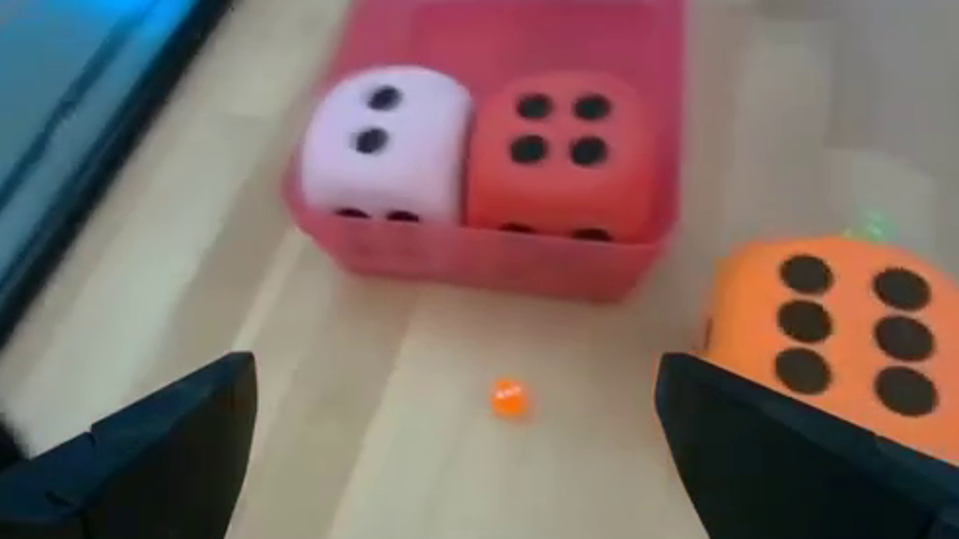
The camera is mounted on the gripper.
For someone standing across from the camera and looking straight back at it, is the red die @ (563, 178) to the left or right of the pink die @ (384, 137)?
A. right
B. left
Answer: B. left
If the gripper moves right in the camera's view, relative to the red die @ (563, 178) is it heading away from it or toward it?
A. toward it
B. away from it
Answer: A. toward it
